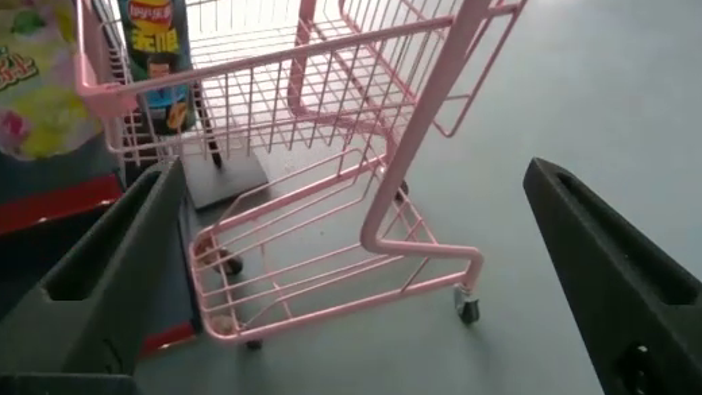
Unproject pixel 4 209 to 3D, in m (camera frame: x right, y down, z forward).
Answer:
(-0.481, 0.017, 0.581)

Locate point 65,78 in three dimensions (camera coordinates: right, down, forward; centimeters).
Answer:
(-39.7, -16.5, 58.4)

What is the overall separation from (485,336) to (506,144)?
2.086ft

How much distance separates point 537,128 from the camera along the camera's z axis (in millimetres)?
1475

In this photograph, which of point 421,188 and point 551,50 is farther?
point 551,50

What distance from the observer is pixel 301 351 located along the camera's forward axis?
3.244ft

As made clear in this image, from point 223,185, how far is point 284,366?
55.2 cm

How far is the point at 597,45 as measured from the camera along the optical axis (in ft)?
5.844

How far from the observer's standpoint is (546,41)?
177.7cm

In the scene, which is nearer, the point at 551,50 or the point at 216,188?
the point at 216,188

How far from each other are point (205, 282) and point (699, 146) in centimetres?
154.2

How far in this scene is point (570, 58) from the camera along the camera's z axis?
1.717 m

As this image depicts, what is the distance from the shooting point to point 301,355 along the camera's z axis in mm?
983

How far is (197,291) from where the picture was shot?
0.926 m

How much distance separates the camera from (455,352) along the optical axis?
1014mm

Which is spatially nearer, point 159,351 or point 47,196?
point 47,196

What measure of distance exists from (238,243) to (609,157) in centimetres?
114.7

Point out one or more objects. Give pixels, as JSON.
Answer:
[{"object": "cart", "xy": [334, 38]}]
